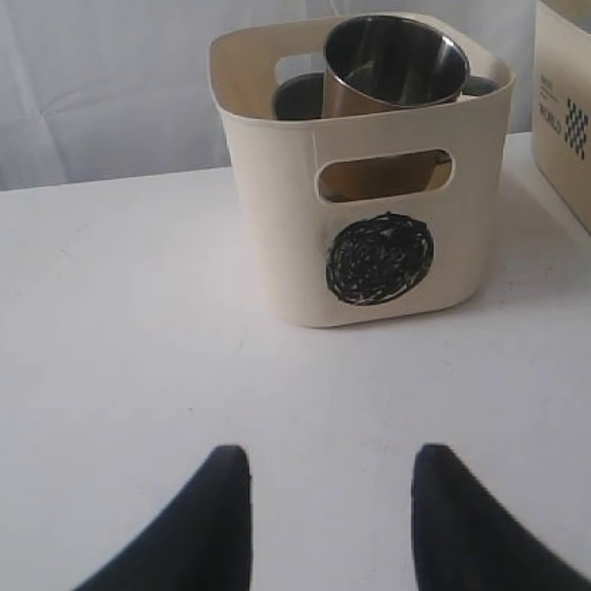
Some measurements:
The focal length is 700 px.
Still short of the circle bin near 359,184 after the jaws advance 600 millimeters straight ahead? no
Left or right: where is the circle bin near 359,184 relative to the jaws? right
